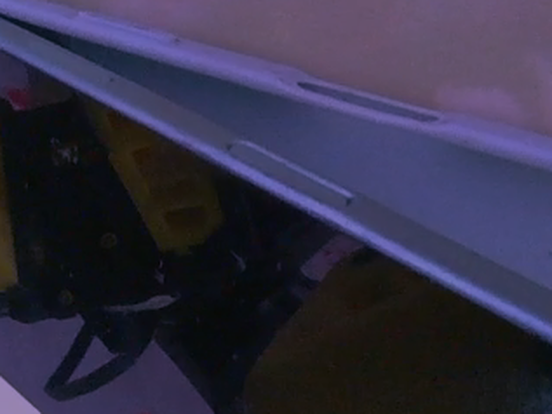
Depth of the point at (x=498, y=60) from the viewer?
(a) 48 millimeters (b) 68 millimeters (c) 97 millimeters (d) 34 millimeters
(c)
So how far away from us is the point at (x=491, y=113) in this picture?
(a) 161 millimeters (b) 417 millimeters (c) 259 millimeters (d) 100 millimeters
(d)
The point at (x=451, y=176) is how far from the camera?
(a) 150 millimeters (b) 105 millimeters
(b)
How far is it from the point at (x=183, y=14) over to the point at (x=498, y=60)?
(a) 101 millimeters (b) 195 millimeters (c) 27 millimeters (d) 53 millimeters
(d)
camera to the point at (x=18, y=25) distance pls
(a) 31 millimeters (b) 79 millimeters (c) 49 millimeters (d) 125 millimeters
(d)
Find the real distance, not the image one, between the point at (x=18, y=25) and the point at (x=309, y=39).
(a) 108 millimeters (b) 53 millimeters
(b)
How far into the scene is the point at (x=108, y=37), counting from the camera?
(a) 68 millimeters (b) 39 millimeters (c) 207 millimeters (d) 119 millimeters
(d)
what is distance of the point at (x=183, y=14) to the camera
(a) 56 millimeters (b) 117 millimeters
(b)
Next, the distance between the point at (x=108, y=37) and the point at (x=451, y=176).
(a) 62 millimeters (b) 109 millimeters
(a)
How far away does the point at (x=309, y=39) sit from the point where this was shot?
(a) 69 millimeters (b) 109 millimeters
(b)
